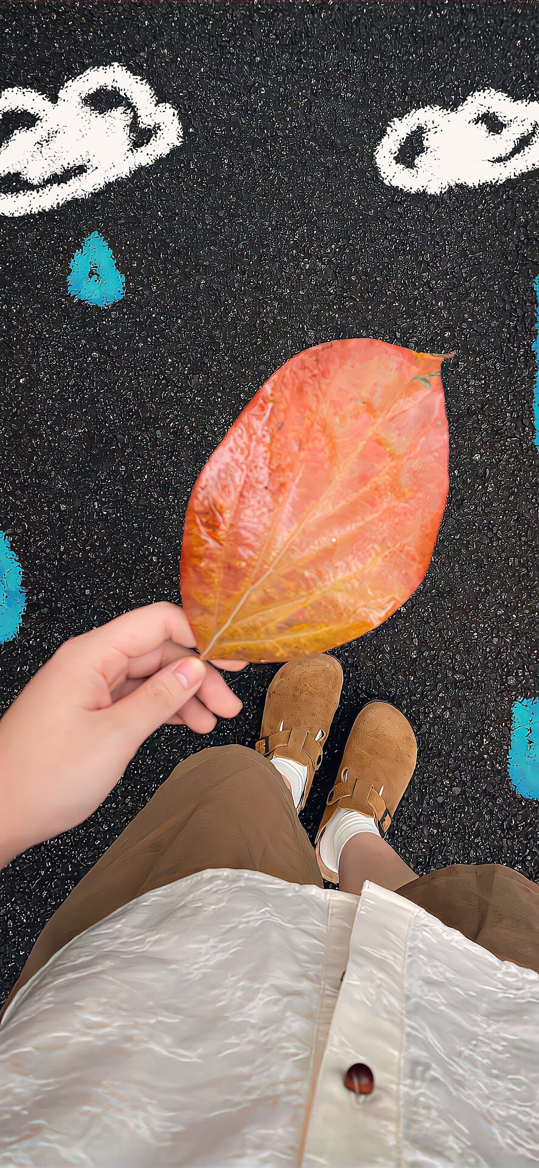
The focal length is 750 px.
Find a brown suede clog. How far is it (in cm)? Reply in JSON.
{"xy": [372, 770], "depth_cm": 87.9}
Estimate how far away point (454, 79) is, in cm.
90.4
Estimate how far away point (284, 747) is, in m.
0.887
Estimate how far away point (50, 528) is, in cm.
91.9
